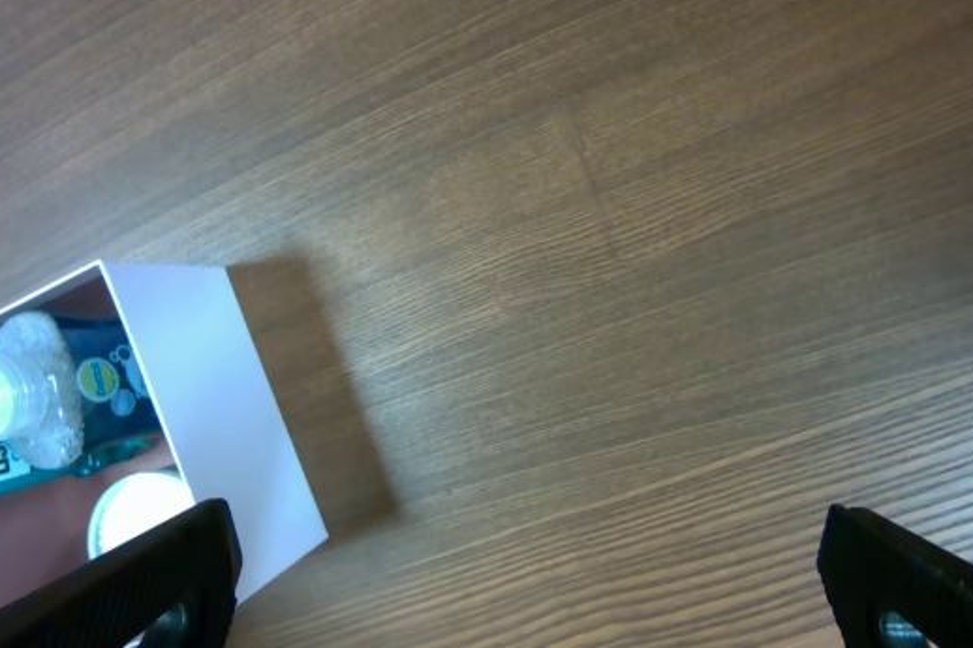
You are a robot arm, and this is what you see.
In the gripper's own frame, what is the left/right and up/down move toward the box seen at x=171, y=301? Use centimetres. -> The alignment correction needed for the box seen at x=171, y=301 in gripper coordinates is 21.1 centimetres left and 6.7 centimetres down.
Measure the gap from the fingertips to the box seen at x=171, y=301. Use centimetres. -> The gap between the jaw tips and the box seen at x=171, y=301 is about 32.5 centimetres.
